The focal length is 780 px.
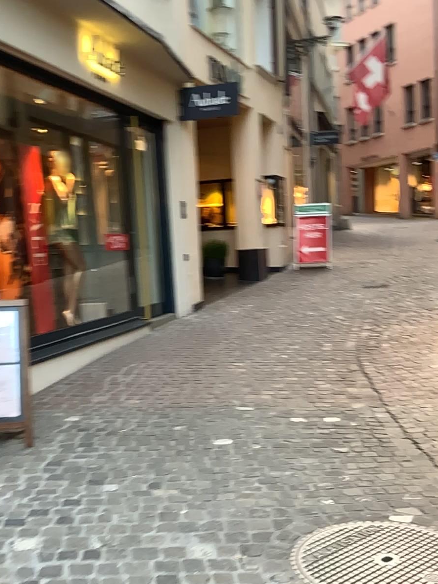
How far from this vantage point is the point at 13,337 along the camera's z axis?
4.48m

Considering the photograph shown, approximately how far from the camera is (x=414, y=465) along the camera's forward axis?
3.97 meters

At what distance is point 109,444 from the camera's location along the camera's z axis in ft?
14.4

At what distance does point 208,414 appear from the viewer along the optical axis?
4905 mm

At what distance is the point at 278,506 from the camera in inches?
137

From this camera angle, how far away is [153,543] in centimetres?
311

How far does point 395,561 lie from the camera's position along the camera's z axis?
2916 mm

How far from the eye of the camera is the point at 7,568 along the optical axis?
2896 mm
